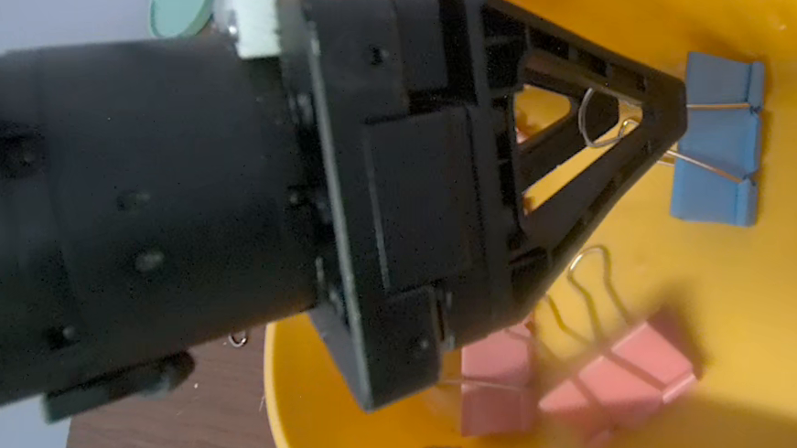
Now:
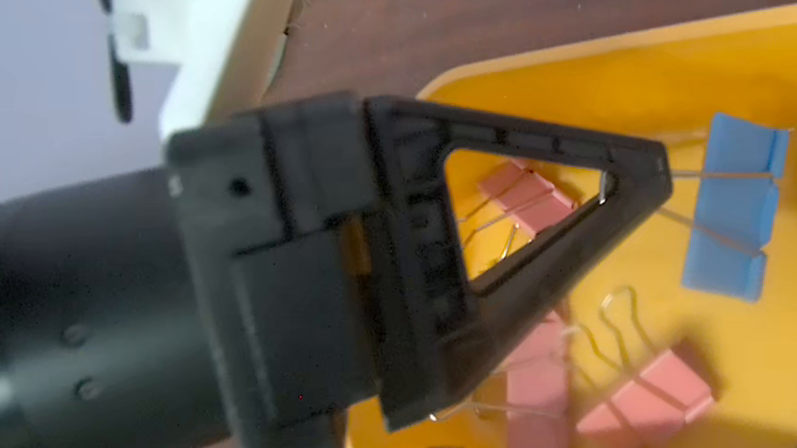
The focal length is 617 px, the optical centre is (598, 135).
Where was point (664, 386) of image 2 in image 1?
[639, 362]
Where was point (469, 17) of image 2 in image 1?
out of view
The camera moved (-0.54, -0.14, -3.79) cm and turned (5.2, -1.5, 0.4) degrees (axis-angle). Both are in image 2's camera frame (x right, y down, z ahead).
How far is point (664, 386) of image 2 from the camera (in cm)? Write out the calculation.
In image 1: (639, 362)
Lens distortion: small, but non-square pixels can throw off triangulation
Depth by eye ≈ 23.4 cm
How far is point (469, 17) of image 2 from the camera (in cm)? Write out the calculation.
In image 1: out of view, so can't triangulate
Depth by eye ≈ 39.4 cm
